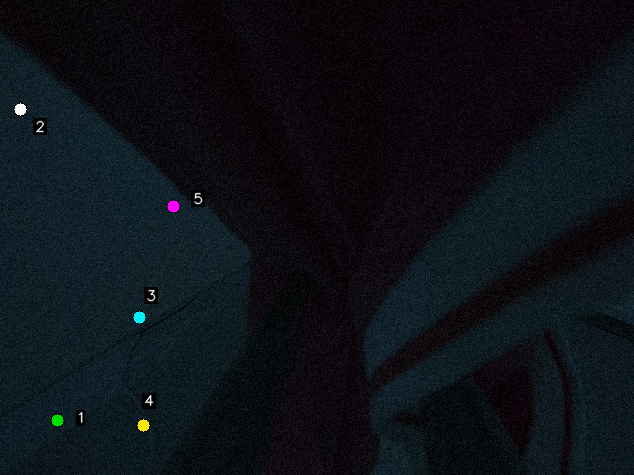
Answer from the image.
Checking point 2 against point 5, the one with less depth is point 2.
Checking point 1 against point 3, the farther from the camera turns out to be point 3.
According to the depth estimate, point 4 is fifty-four centimetres from the camera.
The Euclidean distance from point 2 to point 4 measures fifty centimetres.
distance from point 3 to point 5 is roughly twenty-three centimetres
